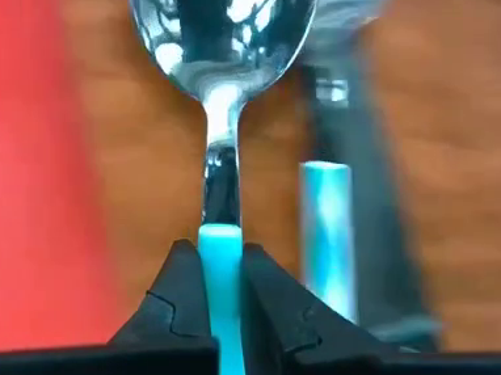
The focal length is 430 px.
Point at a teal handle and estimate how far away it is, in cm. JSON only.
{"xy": [325, 222], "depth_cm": 10.3}
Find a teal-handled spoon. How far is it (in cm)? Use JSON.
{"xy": [222, 13], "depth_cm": 9.0}
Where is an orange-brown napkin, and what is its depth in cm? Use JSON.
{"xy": [480, 151], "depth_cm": 10.5}
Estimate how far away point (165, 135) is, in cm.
11.0
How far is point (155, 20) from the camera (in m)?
0.093
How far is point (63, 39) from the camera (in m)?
0.110
